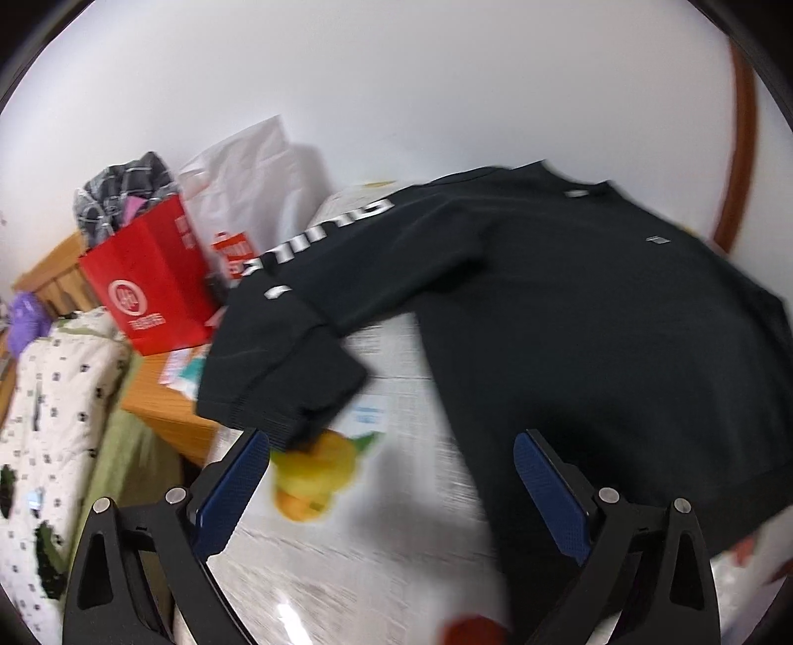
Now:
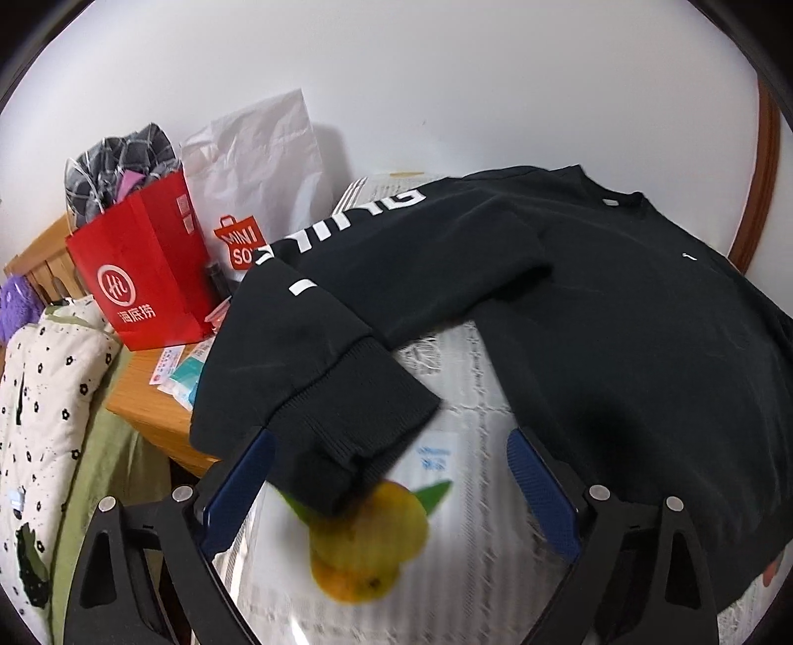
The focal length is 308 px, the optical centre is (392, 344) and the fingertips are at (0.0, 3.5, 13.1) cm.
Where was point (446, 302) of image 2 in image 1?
[387, 297]
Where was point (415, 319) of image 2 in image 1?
[362, 312]
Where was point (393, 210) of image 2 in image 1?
[360, 220]
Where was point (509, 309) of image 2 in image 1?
[444, 299]
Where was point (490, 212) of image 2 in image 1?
[443, 216]
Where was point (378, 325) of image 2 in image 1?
[334, 318]
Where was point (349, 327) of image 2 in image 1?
[308, 320]
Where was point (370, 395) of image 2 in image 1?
[319, 368]
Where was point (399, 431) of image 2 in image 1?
[339, 393]
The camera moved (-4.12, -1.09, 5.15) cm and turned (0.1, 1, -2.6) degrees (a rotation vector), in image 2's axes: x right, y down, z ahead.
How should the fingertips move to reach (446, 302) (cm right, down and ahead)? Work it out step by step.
In image 1: (387, 297)
Lens distortion: small
Corrected for the turn = (387, 297) rotated by (-0.1, -1, 2.6) degrees = (384, 297)
Parallax in x = 384 - 446 = -62 px
Pixels from centre = 384 - 392 = -8 px
Depth = (focal length * move right - pixels from centre * move ahead) / parallax = (308 * (-4.12) - (-8) * 5.15) / (-62) = (-1268.96 - (-41.2)) / (-62) = -1227.76 / (-62) = 19.8 cm
Right of the camera = (x - centre x) * depth / focal length = (446 - 392) * 19.8 / 308 = 3.5 cm
Down from the camera = (y - centre y) * depth / focal length = (302 - 344) * 19.8 / 308 = -2.7 cm
Offset = (right, down, depth) - fingertips = (3.5, -2.7, 19.8) - (0.0, 3.5, 13.1) = (3.5, -6.2, 6.7) cm
Between the fingers? no
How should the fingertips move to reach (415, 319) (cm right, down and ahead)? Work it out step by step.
In image 1: (362, 312)
Lens distortion: small
Corrected for the turn = (362, 312) rotated by (-0.1, -1, 2.6) degrees = (358, 311)
Parallax in x = 358 - 415 = -57 px
Pixels from centre = 358 - 392 = -34 px
Depth = (focal length * move right - pixels from centre * move ahead) / parallax = (308 * (-4.12) - (-34) * 5.15) / (-57) = (-1268.96 - (-175.1)) / (-57) = -1093.86 / (-57) = 19.2 cm
Right of the camera = (x - centre x) * depth / focal length = (415 - 392) * 19.2 / 308 = 1.4 cm
Down from the camera = (y - centre y) * depth / focal length = (319 - 344) * 19.2 / 308 = -1.6 cm
Offset = (right, down, depth) - fingertips = (1.4, -1.6, 19.2) - (0.0, 3.5, 13.1) = (1.4, -5.1, 6.1) cm
Between the fingers? no
